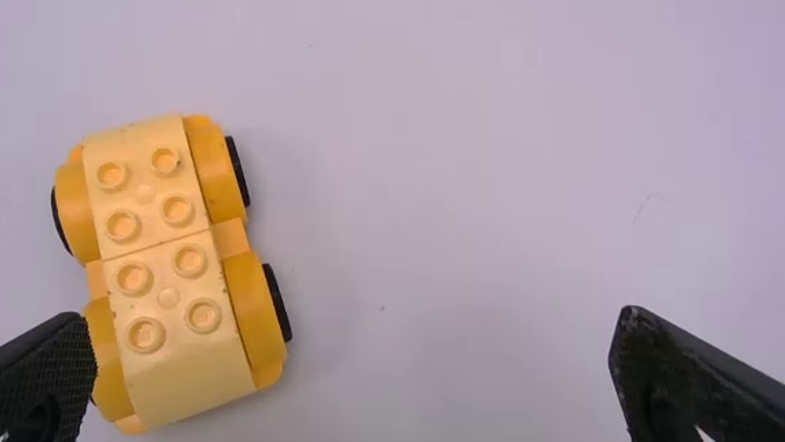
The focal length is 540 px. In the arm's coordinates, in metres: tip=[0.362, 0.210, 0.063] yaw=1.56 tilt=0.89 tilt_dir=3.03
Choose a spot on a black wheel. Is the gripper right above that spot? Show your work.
Black wheel: at (229, 141)
Spot straight below the gripper: (316, 363)
Offset right in the image: about -0.033 m
Offset up in the image: about 0.072 m
Image right, in the arm's axes = (cos(yaw), sin(yaw)) = (cos(1.56), sin(1.56)) = (0.011, 1.000)
Image up, in the arm's axes = (-sin(yaw), cos(yaw)) = (-1.000, 0.011)
Move = offset right * image right + offset up * image up = -0.033 * (0.011, 1.000) + 0.072 * (-1.000, 0.011) = (-0.072, -0.032) m
Target = tip + move = (0.362, 0.210) + (-0.072, -0.032) = (0.290, 0.178) m
Distance to move = sqrt((-0.072)^2 + (-0.032)^2) = 0.079 m
Lined up (within 0.02 m)? 0.079 >= 0.02, so no
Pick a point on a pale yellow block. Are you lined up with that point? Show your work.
Pale yellow block: at (144, 189)
Spot straight below the gripper: (316, 363)
Offset right in the image: about -0.055 m
Offset up in the image: about 0.047 m
Image right, in the arm's axes = (cos(yaw), sin(yaw)) = (cos(1.56), sin(1.56)) = (0.011, 1.000)
Image up, in the arm's axes = (-sin(yaw), cos(yaw)) = (-1.000, 0.011)
Move = offset right * image right + offset up * image up = -0.055 * (0.011, 1.000) + 0.047 * (-1.000, 0.011) = (-0.048, -0.054) m
Target = tip + move = (0.362, 0.210) + (-0.048, -0.054) = (0.314, 0.156) m
Distance to move = sqrt((-0.048)^2 + (-0.054)^2) = 0.072 m
Lined up (within 0.02 m)? 0.072 >= 0.02, so no
